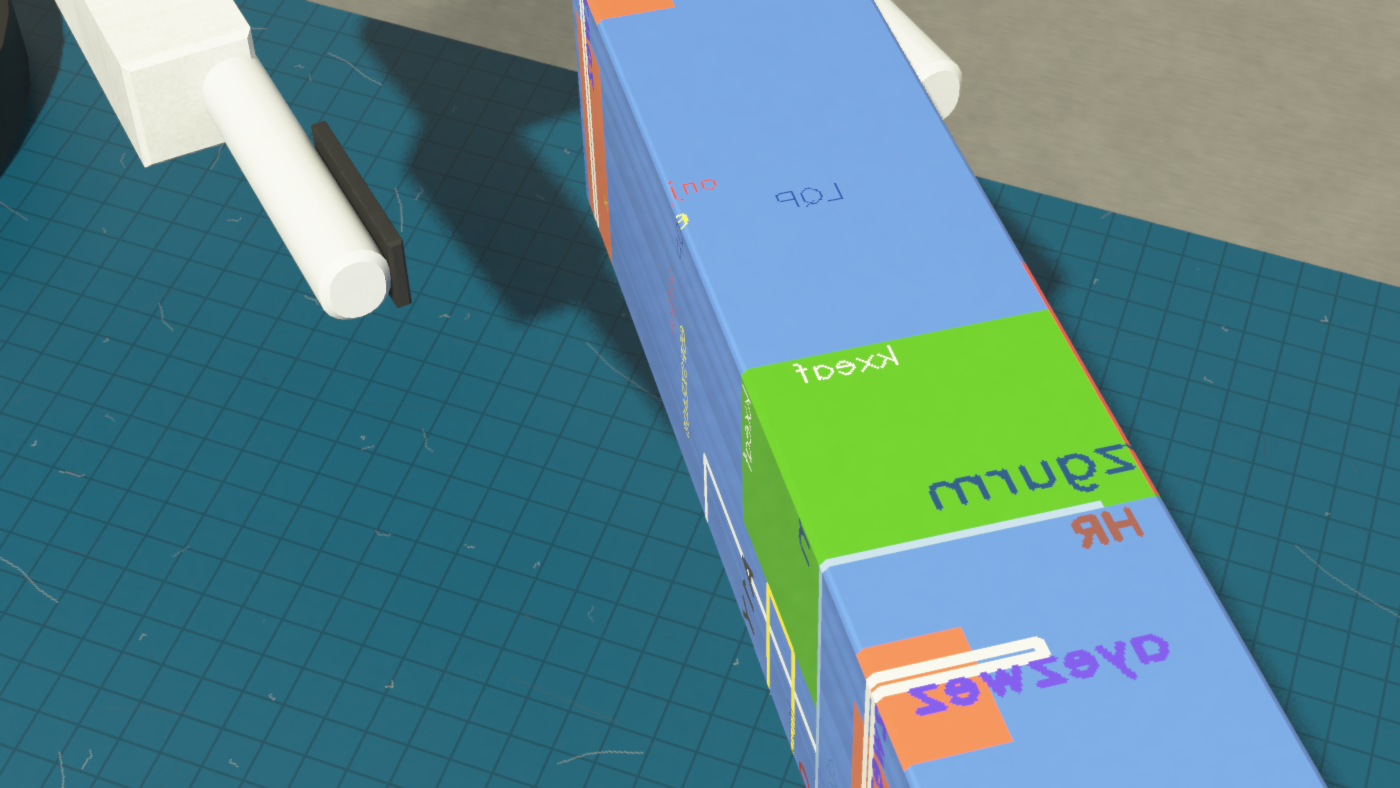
**Question:** Compute the depth of the spot at (15, 89) in camera coordinates. Measure in m.
**Answer:** 0.618 meters

**Question:** The spot at (137, 675) — depth, in m?
**Answer:** 0.524 meters

**Question:** Distance from the spot at (15, 89) to the spot at (881, 473), in m?
**Answer:** 0.425 meters

**Question:** how far away is the spot at (158, 30) from the camera in this shot
Measure in m.
**Answer:** 0.350 meters

**Question:** For the spot at (10, 37) and the spot at (1181, 39), which is farther from the camera?
**Answer:** the spot at (1181, 39)

**Question:** Find the depth of the spot at (881, 473). Measure in m.
**Answer:** 0.258 meters

**Question:** Checking: how far is the spot at (594, 20) from my camera right now, in m?
**Answer:** 0.327 meters

